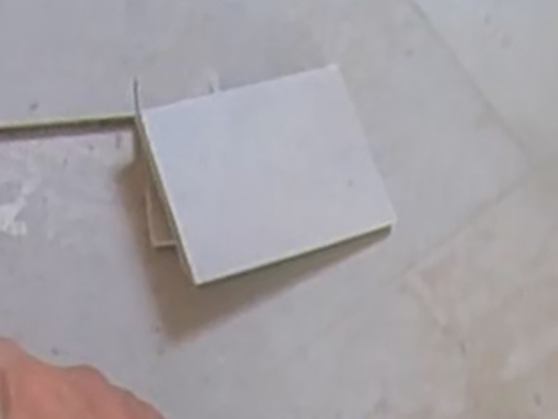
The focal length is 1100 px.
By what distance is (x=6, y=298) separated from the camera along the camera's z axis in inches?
22.46

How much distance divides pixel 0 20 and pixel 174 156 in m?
0.122

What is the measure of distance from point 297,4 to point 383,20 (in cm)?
4.9

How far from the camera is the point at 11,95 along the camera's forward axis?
0.580 metres

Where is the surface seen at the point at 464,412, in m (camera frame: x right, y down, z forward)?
(0.100, 0.110, 0.594)

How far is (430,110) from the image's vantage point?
2.040 ft

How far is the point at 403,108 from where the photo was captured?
2.033ft

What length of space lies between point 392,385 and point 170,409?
0.120 m

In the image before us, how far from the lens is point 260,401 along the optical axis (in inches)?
22.84

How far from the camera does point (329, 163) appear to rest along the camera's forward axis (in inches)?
23.45

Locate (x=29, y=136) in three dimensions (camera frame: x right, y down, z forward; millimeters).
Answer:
(-133, -38, 585)

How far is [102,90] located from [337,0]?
0.140m

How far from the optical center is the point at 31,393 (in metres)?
0.420

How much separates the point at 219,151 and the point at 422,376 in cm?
16.4

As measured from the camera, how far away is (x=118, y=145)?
1.951ft

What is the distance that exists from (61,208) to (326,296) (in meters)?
0.150

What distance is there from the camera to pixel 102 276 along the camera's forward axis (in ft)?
1.906

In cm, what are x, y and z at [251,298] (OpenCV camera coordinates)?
(-1.5, 4.7, 58.7)
